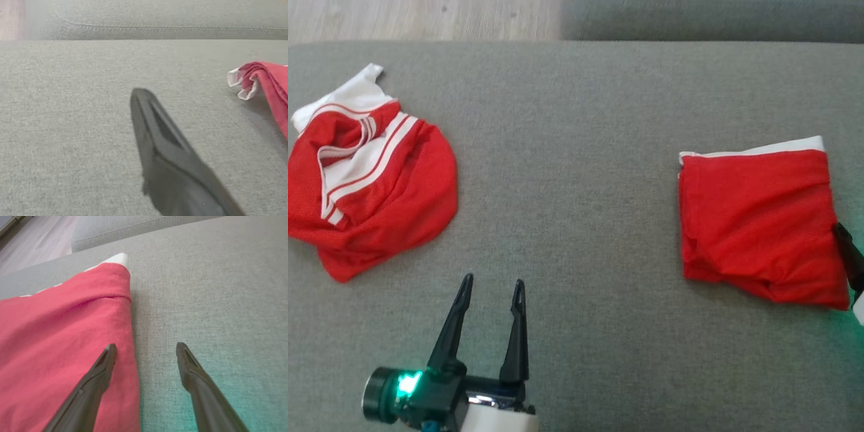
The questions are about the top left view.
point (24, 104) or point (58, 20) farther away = point (58, 20)
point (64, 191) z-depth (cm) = 22.7
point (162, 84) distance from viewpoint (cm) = 35.6
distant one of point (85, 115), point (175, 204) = point (85, 115)
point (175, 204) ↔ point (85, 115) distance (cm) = 21.1
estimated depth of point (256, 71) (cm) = 32.5
